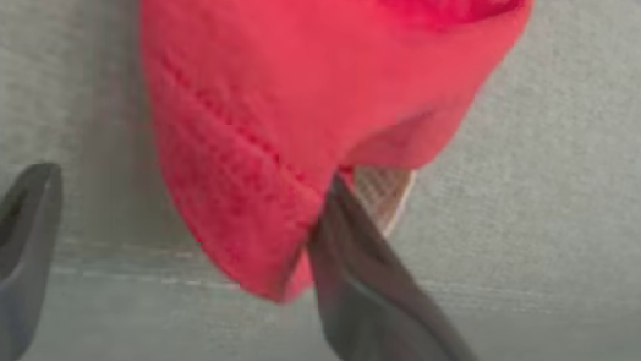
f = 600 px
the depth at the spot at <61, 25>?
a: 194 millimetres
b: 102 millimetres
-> b: 102 millimetres
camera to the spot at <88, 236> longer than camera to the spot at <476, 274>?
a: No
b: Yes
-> a: No
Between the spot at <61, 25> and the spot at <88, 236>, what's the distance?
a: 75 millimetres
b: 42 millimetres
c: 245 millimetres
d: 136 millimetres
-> b: 42 millimetres
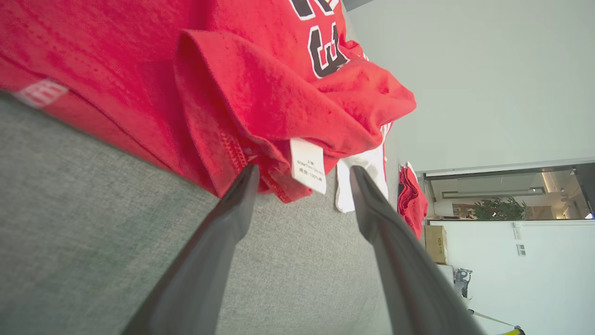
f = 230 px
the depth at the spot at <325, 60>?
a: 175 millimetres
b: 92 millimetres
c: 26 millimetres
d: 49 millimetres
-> a: 175 millimetres
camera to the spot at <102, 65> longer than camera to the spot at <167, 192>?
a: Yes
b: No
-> b: No
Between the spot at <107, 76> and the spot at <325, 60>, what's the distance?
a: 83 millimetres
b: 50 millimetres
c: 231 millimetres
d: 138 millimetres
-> d: 138 millimetres
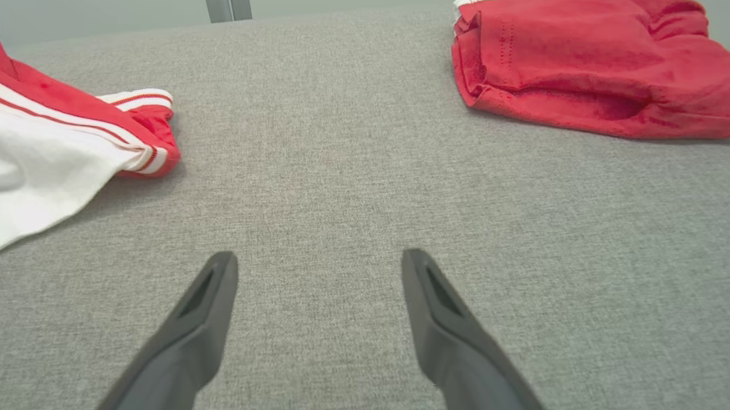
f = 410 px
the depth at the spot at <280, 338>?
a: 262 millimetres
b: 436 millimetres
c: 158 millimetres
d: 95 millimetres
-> c: 158 millimetres
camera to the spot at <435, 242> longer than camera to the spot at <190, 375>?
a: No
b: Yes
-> b: Yes
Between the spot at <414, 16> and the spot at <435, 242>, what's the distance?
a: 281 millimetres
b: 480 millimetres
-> a: 281 millimetres
